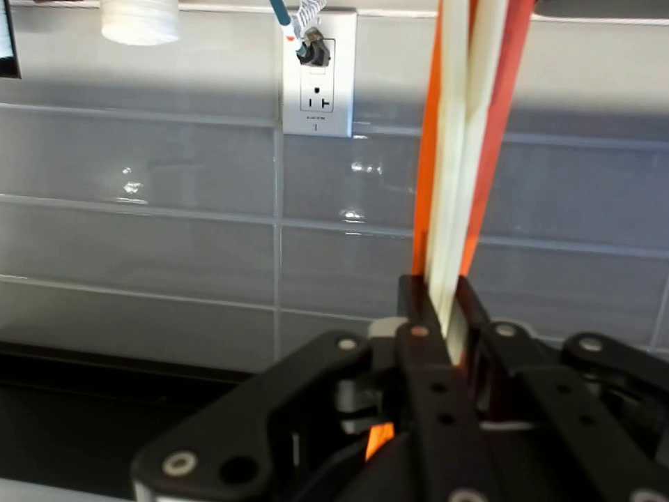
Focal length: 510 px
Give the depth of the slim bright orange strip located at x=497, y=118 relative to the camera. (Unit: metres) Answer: approx. 0.141 m
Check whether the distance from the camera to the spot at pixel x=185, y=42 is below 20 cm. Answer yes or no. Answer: no
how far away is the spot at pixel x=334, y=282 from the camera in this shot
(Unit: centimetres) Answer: approx. 57.4 cm
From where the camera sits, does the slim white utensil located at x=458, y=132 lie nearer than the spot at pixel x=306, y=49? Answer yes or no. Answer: yes
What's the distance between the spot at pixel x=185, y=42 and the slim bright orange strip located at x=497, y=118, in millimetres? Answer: approx. 456 mm
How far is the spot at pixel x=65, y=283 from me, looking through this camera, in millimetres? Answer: approx. 636 mm
